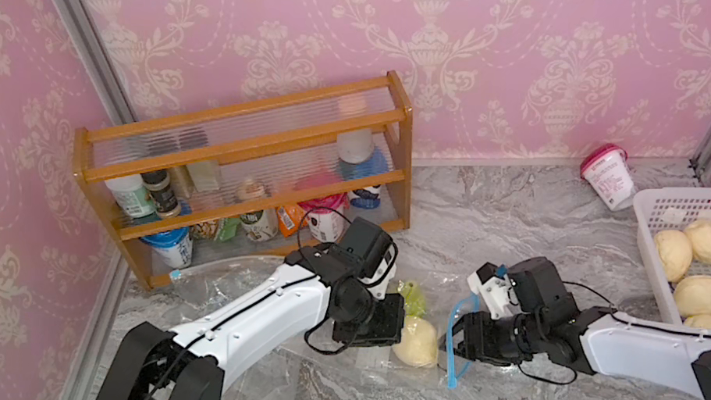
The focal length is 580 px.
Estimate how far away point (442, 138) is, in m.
1.213
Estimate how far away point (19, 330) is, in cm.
85.6
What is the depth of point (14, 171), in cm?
84.8
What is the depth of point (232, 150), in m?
0.852
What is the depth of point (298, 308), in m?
0.592
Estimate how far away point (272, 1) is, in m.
0.970
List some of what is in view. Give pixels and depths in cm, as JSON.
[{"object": "pink lid yogurt cup", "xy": [607, 169], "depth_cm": 112.6}, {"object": "dark spice jar on shelf", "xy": [160, 185], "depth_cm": 89.1}, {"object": "wooden shelf rack", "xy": [186, 189], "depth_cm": 95.4}, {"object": "blue lid cup lower shelf", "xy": [173, 249], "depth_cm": 98.8}, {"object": "blue white bottle on shelf", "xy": [360, 157], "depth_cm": 101.7}, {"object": "white green bottle on shelf", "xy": [130, 192], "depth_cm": 89.9}]
